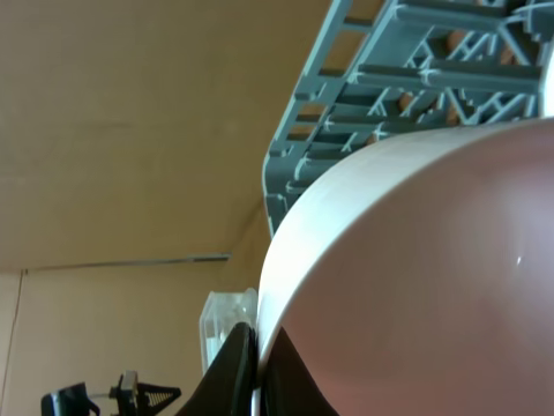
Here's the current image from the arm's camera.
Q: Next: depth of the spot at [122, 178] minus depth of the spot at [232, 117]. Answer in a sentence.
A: From the camera, the spot at [122, 178] is more distant than the spot at [232, 117] by 113 mm.
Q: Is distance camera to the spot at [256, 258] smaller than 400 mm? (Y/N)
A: N
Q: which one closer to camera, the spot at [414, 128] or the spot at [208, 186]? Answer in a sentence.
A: In the depth comparison of the spot at [414, 128] and the spot at [208, 186], the closer one is the spot at [414, 128].
